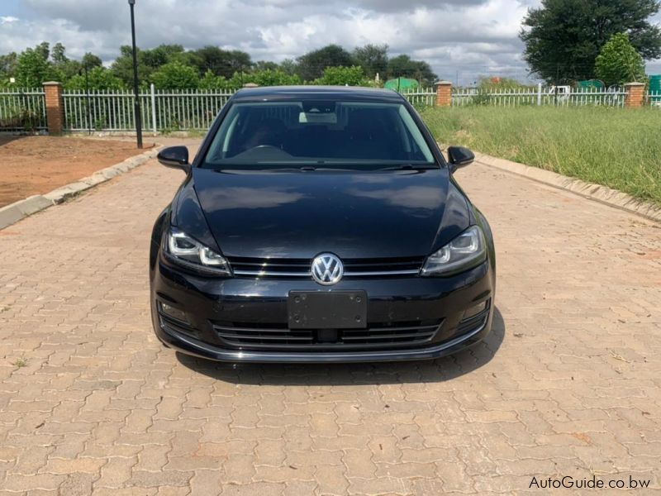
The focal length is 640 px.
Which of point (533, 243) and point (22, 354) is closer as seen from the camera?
point (22, 354)

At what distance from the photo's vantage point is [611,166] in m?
10.3

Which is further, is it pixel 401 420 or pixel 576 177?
pixel 576 177

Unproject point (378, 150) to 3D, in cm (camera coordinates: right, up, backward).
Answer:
(35, 70, -456)

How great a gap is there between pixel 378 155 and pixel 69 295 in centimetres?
269

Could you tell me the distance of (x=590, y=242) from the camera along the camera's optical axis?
703 cm

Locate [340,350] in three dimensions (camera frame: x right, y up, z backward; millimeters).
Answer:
(52, -519, -3219)

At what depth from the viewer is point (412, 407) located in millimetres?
3289

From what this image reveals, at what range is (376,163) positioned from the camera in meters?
4.39

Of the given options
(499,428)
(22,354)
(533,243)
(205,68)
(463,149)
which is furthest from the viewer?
(205,68)

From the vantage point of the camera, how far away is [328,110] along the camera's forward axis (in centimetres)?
479

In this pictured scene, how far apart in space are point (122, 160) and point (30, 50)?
20696 mm

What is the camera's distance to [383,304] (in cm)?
312

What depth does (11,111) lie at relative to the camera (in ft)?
80.9

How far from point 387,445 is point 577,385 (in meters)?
1.29

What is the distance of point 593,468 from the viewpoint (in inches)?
108

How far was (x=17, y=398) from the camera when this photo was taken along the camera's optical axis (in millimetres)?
3352

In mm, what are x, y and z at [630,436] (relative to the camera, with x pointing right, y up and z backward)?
(1415, -889, -3006)

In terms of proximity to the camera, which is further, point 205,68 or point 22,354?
point 205,68

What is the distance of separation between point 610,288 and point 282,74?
93.4ft

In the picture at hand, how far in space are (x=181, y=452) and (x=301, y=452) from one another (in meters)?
0.54

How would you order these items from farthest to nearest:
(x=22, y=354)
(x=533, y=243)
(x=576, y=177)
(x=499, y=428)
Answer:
(x=576, y=177)
(x=533, y=243)
(x=22, y=354)
(x=499, y=428)

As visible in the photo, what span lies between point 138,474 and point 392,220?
5.70 feet
